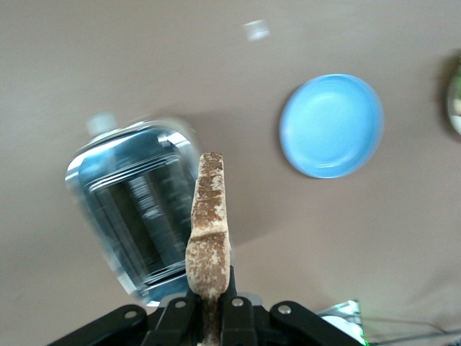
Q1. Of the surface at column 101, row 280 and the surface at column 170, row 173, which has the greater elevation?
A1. surface at column 170, row 173

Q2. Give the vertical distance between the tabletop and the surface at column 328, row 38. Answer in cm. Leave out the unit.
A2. 0.0

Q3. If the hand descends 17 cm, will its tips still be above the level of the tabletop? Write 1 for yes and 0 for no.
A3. 1

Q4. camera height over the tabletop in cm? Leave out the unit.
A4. 52.6

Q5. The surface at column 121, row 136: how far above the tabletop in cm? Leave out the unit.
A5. 17.9

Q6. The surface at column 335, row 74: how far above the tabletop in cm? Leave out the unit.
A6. 2.1

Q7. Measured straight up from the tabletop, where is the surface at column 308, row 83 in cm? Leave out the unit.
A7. 2.1

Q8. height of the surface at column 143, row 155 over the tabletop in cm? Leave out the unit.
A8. 18.3

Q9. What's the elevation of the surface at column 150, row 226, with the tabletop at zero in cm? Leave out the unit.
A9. 17.8

